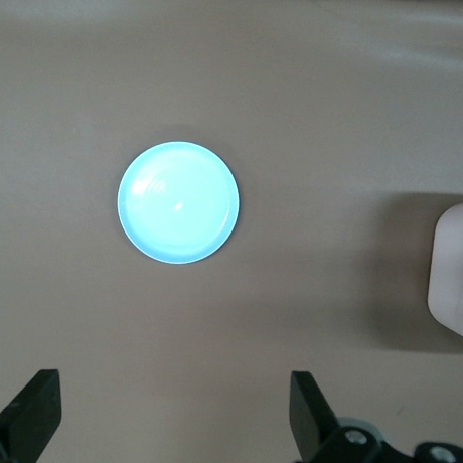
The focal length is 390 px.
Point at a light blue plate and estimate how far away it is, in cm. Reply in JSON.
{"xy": [177, 193], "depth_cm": 60.7}
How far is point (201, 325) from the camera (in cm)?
63.3
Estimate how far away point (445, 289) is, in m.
0.568
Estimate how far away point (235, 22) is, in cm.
58.9
